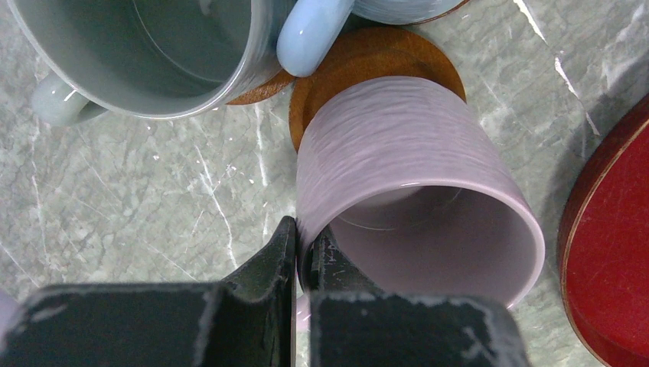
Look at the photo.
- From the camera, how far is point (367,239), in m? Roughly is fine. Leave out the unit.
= 0.19
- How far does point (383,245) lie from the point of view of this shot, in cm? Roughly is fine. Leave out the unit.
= 18
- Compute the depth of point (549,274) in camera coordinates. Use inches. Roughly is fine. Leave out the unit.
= 10
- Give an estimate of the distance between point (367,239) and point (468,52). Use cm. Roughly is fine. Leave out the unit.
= 12
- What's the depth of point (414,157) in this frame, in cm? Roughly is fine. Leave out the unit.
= 11
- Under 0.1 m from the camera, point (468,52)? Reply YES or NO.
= NO
